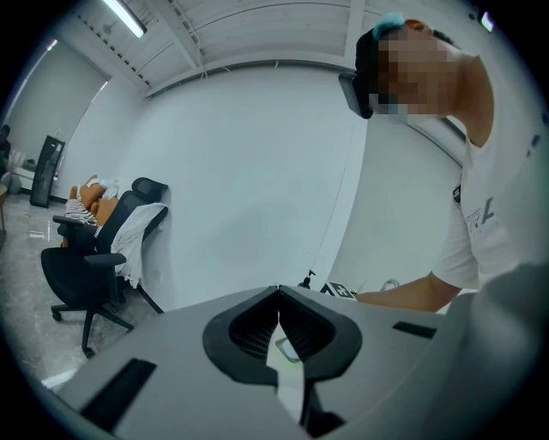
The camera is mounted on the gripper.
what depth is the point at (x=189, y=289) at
72.4 cm
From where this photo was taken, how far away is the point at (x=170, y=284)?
75.2 cm
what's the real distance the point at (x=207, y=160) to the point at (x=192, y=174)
15.2 cm
